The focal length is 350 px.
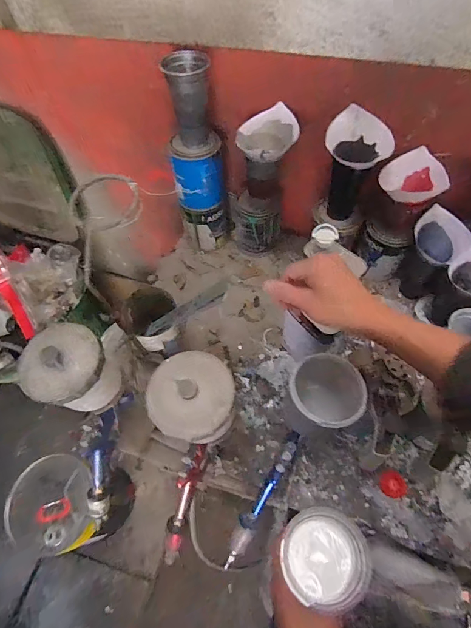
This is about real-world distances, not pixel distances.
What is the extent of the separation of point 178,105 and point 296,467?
682mm

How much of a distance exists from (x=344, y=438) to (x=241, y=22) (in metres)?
0.727

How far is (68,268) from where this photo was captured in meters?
1.065

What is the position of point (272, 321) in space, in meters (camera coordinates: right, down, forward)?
(0.081, 0.018, 0.766)

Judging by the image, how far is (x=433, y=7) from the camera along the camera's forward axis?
0.496m

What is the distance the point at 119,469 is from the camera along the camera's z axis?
129.3 cm

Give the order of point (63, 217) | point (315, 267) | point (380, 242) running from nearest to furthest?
point (315, 267) < point (380, 242) < point (63, 217)

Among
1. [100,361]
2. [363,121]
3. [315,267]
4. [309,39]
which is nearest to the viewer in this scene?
[315,267]

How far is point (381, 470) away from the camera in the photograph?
1.973ft

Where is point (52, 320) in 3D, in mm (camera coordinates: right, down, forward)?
(-536, 19, 1040)

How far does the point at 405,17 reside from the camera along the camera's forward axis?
0.514 m

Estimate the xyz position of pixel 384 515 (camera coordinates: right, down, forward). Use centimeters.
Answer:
(24.8, 33.6, 57.1)

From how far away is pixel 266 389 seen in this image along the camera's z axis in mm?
673

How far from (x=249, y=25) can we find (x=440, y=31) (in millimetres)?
289

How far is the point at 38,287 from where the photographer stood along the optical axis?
3.504 ft

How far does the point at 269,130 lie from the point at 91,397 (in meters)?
0.548

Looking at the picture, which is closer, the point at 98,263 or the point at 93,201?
the point at 93,201

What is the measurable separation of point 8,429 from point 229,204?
4.716 feet

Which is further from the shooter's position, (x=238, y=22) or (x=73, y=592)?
(x=73, y=592)

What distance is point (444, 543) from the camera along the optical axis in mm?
551

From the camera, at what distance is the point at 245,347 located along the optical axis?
75.0cm

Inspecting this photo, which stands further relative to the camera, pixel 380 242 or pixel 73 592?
pixel 73 592

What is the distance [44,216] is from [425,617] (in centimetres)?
136.1
